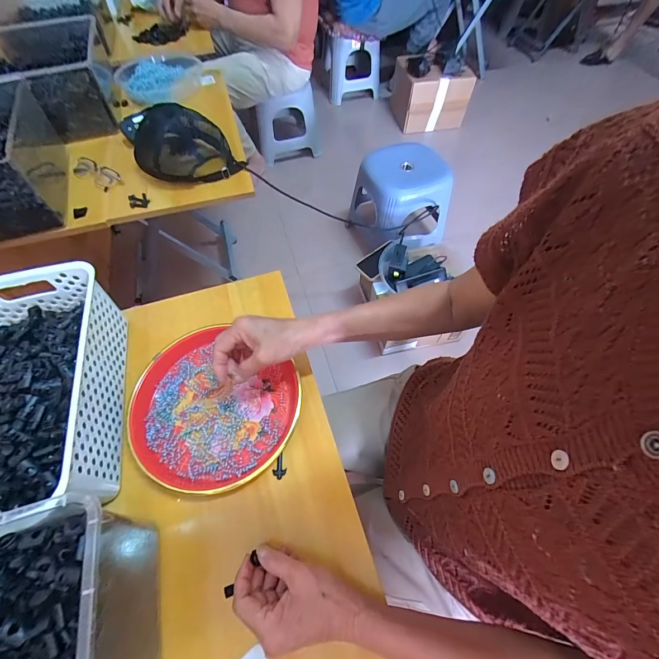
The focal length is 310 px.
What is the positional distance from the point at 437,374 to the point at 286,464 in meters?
0.234

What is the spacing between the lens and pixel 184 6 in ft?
3.351

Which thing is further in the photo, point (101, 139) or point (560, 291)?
point (101, 139)

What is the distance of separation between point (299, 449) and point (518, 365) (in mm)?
278

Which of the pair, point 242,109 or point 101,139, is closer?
point 101,139

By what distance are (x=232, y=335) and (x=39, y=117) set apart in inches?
29.02

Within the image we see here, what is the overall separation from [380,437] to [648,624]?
0.327 m

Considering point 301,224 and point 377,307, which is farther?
point 301,224

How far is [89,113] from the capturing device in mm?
727

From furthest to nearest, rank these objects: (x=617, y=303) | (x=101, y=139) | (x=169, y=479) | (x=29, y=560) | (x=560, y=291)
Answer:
(x=101, y=139) → (x=169, y=479) → (x=29, y=560) → (x=560, y=291) → (x=617, y=303)

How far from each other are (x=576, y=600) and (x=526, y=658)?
139 millimetres

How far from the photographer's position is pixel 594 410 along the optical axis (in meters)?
0.172

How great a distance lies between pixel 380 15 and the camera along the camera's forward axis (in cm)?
151.7

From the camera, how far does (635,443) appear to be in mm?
149

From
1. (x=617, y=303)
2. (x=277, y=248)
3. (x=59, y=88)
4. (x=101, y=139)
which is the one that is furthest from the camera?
(x=277, y=248)

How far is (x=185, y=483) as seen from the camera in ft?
1.240

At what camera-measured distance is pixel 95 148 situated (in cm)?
75.7

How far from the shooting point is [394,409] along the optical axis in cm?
48.0

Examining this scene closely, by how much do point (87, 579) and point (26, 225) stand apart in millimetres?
643

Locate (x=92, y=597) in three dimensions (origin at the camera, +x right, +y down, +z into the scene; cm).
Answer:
(-16.7, 19.0, 22.0)

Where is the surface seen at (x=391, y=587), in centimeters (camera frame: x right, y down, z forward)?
(7.6, 31.9, 38.5)

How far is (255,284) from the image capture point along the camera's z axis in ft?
1.772

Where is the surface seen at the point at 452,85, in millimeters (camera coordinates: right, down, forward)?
(572, -1137, 1451)
